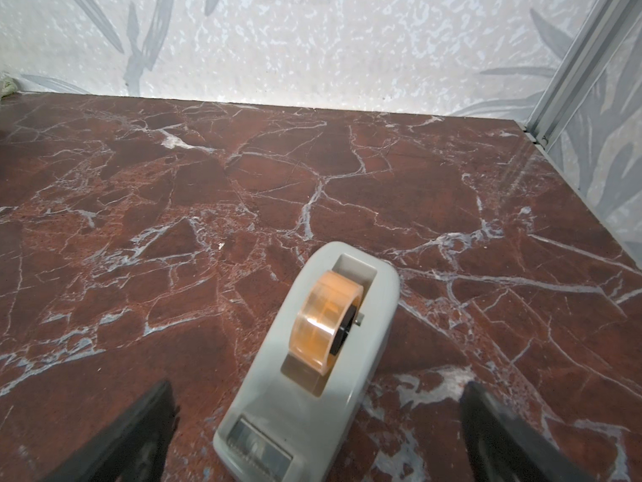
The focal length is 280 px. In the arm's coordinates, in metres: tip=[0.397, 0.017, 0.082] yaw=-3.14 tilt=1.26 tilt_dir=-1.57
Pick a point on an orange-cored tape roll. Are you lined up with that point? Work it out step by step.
Orange-cored tape roll: pixel (336, 293)
Going straight down, the gripper lands at: (312, 428)
Gap right in the picture ≈ 0.009 m
Gap up in the picture ≈ 0.044 m
Picture right, in the arm's axes = (cos(yaw), sin(yaw)) = (cos(-3.14), sin(-3.14)) = (-1.000, -0.002)
Picture up, in the arm's axes = (-sin(yaw), cos(yaw)) = (0.002, -1.000)
Move = gap right * picture right + gap up * picture up = 0.009 * (-1.000, -0.002) + 0.044 * (0.002, -1.000) = (-0.009, -0.044) m
New position = tip + move = (0.397, 0.017) + (-0.009, -0.044) = (0.388, -0.027) m
Length of the move = sqrt((-0.009)^2 + (-0.044)^2) = 0.045 m
Lined up (within 0.02 m)? 0.045 >= 0.02, so no
